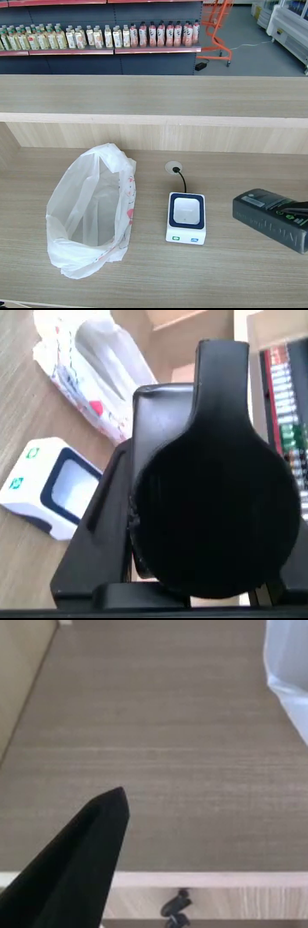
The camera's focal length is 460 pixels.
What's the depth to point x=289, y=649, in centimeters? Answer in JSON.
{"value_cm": 44.9}

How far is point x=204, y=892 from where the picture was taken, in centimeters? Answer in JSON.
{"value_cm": 40.6}

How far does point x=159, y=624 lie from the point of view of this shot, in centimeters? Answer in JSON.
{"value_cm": 56.6}

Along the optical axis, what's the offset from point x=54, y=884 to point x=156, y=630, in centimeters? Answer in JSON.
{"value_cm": 46.2}

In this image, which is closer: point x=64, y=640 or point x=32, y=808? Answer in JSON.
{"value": "point x=32, y=808"}

